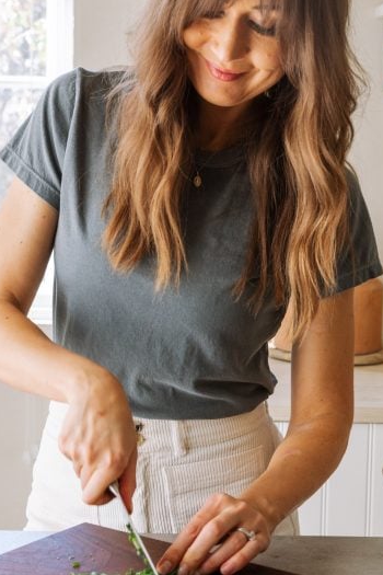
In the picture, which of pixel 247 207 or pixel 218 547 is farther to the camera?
pixel 247 207

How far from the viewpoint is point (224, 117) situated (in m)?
1.66

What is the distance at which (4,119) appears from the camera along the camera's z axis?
309cm

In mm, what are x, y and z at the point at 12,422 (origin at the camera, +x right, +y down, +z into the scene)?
(-446, 336, 3015)

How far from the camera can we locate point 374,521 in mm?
2490

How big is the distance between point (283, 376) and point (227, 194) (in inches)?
42.3

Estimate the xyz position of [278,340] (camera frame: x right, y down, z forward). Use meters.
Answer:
(0.12, 0.07, 1.70)

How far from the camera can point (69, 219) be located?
5.31 feet

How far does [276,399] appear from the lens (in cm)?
248

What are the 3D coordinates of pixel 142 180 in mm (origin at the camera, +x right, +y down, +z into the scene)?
(-63, -138, 1570)

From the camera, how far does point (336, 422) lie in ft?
5.27

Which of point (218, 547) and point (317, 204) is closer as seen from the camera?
point (218, 547)

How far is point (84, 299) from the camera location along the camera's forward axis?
1.62 m

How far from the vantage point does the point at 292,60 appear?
1489 millimetres

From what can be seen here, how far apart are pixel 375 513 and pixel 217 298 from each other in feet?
3.43

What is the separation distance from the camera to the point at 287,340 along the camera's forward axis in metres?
1.64

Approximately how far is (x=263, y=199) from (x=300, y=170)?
7 centimetres

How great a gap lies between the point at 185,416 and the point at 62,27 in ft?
5.54

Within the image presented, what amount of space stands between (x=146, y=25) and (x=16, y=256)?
1.15ft

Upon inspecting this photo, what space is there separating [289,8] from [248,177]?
10.5 inches
